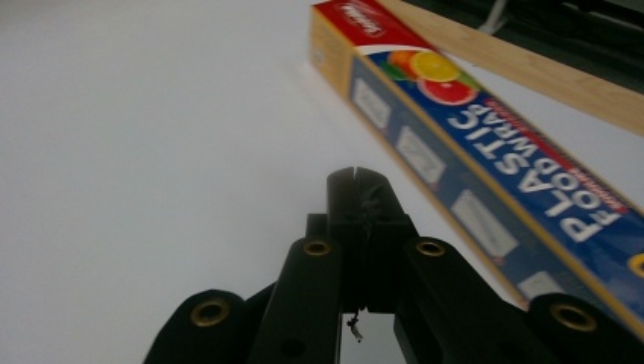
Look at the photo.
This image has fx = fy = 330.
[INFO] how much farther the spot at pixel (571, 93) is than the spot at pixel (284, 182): 8.2 cm
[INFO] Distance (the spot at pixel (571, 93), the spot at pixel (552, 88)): 1.8 cm
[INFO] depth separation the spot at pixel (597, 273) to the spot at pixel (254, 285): 4.4 cm
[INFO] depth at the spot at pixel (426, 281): 6.3 cm
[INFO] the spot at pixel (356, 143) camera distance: 24.5 cm
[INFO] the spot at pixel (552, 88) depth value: 30.5 cm
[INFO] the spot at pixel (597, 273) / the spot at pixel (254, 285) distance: 15.9 cm
